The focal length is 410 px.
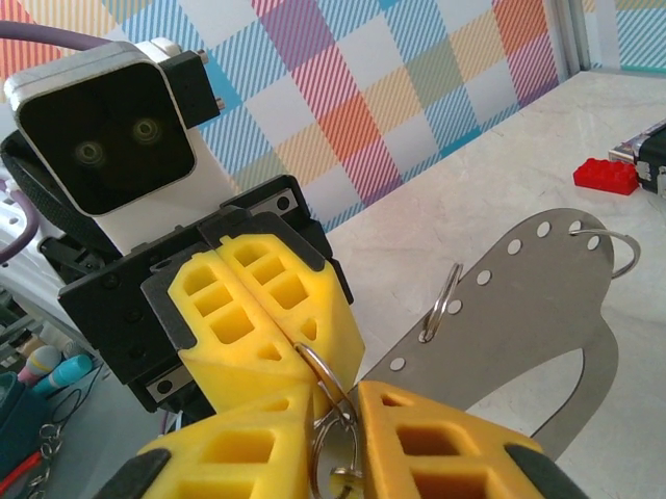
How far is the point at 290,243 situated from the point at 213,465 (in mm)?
81

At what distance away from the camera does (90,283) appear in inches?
5.47

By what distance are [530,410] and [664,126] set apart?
0.319 m

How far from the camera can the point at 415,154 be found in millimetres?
763

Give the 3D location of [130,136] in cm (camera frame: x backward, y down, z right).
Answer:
(-12.8, -3.6, -6.2)

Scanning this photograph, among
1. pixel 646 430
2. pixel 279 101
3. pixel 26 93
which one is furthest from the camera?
pixel 279 101

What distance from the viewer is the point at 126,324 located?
0.148 m

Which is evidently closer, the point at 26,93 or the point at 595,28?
the point at 26,93

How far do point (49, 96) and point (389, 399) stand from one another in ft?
0.380

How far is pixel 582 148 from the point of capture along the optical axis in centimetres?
55.1

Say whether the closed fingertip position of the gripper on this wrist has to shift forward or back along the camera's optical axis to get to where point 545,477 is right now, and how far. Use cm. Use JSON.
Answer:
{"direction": "back", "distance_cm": 3.8}

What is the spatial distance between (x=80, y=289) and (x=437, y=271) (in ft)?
1.431

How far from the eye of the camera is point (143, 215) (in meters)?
0.154

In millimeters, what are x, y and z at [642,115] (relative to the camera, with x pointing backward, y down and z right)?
(-539, -180, 419)

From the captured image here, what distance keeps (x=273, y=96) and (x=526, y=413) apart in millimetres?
557

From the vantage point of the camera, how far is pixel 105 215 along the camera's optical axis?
0.140 meters

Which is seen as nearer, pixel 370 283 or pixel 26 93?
pixel 26 93

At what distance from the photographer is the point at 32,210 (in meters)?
0.299

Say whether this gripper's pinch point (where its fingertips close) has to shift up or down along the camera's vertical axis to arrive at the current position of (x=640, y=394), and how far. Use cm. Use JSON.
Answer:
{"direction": "down", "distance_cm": 7.4}

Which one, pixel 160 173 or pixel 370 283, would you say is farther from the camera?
pixel 370 283

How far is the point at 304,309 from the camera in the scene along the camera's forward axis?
112 millimetres

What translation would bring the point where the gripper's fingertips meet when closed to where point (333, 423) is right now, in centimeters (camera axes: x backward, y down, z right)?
(-0.5, 0.7, 0.0)

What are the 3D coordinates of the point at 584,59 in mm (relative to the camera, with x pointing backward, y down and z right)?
(-728, -344, 461)

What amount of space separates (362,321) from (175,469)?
462mm

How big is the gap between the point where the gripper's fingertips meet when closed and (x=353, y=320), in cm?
3.1

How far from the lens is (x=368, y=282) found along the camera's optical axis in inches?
22.26

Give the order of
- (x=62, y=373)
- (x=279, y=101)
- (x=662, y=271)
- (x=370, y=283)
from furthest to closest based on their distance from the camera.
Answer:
1. (x=62, y=373)
2. (x=279, y=101)
3. (x=370, y=283)
4. (x=662, y=271)
